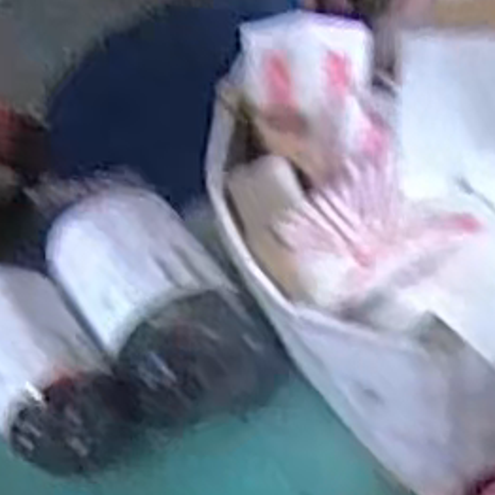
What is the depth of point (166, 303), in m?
0.776
